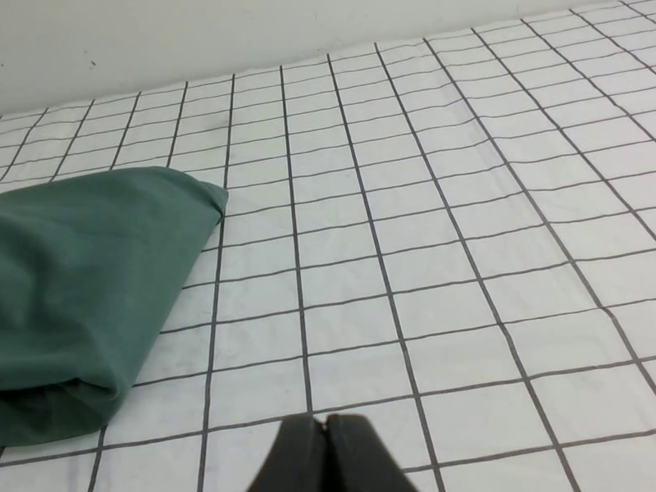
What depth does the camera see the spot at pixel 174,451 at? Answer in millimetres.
323
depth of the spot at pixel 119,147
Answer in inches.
24.6
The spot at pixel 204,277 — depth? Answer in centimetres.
43.6
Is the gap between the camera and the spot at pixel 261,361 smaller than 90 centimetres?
Yes
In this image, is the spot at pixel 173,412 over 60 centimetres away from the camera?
No
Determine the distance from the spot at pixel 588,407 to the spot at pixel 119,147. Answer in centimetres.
45.1
